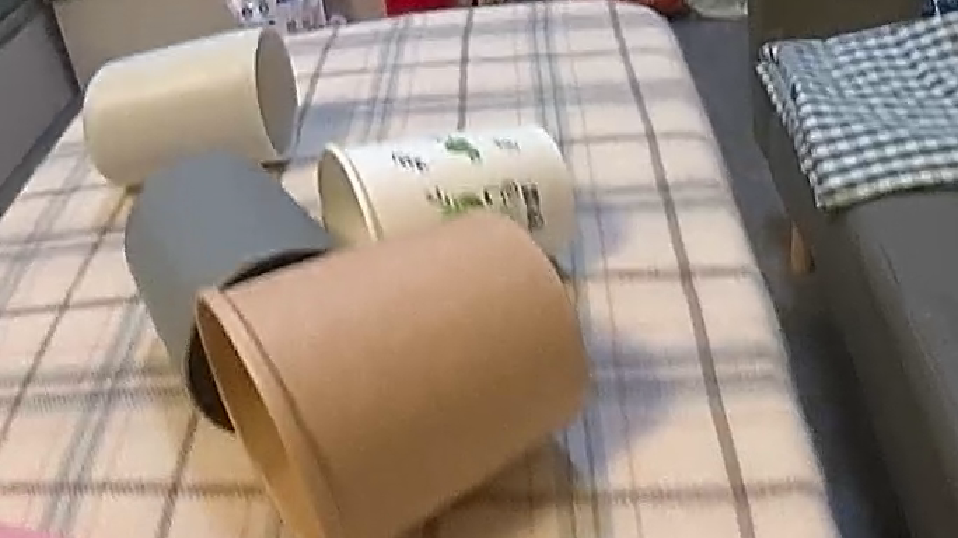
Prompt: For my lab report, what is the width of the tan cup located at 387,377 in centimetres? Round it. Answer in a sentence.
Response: The width of the tan cup located at 387,377 is 7 cm.

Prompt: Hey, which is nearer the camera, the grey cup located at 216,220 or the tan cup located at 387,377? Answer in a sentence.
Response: Of the grey cup located at 216,220 and the tan cup located at 387,377, the lower depth value goes to the tan cup.

